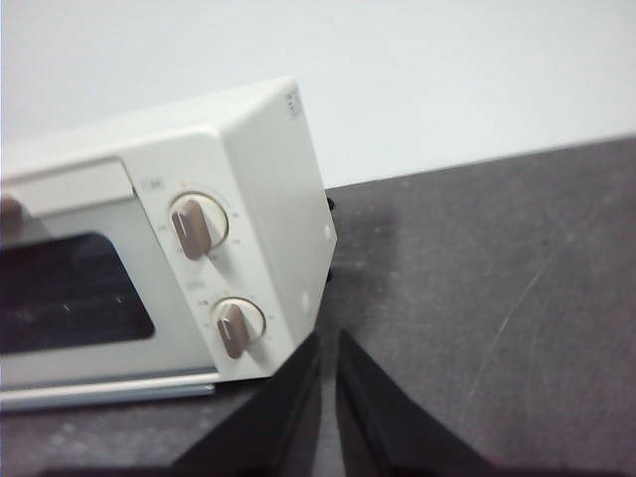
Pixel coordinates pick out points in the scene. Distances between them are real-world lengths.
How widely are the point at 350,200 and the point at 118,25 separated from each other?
43.4cm

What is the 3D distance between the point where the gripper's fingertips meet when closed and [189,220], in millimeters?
157

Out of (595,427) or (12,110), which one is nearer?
(595,427)

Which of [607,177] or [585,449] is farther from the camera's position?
[607,177]

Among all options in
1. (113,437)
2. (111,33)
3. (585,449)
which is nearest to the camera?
(585,449)

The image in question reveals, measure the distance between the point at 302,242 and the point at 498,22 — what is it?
18.60 inches

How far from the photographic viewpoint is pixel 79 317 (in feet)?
1.089

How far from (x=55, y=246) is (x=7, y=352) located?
130 millimetres

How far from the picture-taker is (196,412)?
1.137 ft

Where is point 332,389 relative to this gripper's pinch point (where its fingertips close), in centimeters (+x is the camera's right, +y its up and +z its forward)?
(0.4, -8.4, 21.2)

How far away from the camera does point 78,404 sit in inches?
15.27

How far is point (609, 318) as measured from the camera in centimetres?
33.4

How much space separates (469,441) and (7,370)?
0.365m

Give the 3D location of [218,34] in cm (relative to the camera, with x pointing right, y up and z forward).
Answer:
(-16.0, 30.1, 66.7)

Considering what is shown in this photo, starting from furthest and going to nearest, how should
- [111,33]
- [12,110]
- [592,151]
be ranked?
[12,110]
[111,33]
[592,151]

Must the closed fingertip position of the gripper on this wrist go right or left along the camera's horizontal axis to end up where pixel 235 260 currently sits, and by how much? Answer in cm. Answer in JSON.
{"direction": "left", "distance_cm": 5.8}

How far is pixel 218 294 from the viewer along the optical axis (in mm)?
294

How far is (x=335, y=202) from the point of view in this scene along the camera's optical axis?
2.277 ft

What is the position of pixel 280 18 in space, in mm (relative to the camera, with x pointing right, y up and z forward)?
(-65, 316, 650)

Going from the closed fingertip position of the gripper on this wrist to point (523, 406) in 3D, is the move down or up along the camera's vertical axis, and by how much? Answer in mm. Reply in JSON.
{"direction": "down", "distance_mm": 77}

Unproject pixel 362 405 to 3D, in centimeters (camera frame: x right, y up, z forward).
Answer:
(0.7, -3.1, 8.1)

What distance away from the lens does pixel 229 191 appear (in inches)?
10.20

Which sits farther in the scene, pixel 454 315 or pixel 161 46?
pixel 161 46

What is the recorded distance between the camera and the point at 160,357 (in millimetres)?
335

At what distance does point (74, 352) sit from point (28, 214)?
122 millimetres

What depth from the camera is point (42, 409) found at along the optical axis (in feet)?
1.294

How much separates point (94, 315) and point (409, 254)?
12.18 inches
